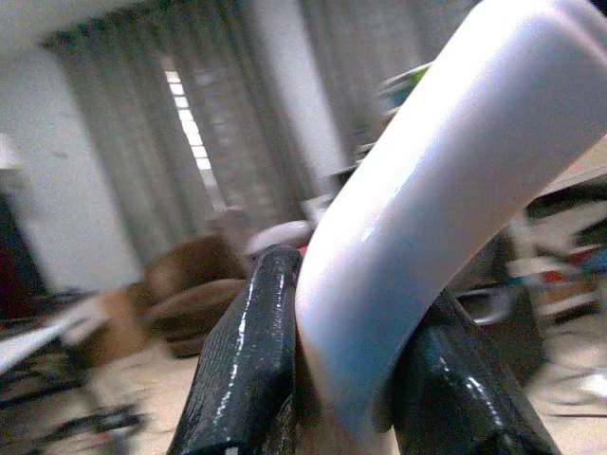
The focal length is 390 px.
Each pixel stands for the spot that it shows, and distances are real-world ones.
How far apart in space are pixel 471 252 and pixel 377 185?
0.062 feet

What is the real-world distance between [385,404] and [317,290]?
2.3cm

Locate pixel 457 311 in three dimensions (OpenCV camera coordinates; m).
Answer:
(0.026, 0.015, 0.066)

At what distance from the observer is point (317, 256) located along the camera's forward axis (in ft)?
0.22

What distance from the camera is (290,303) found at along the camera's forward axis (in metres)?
0.07

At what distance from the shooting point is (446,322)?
6.2 centimetres

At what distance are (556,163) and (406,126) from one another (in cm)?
2.4

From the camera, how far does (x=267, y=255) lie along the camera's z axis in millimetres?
80

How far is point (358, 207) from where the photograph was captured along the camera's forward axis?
0.206 feet

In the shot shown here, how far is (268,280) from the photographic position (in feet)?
0.23

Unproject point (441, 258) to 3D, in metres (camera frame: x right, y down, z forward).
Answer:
(0.022, 0.005, 0.060)

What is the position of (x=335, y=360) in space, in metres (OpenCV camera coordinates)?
(0.005, 0.022, 0.063)

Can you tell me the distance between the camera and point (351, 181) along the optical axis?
6.8 cm

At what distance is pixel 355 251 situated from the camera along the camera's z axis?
0.06 metres

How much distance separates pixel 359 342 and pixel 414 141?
0.03 meters

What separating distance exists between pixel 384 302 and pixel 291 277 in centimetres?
2.0

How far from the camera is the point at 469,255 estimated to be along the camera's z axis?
6.3 centimetres

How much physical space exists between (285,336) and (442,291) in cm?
3.0
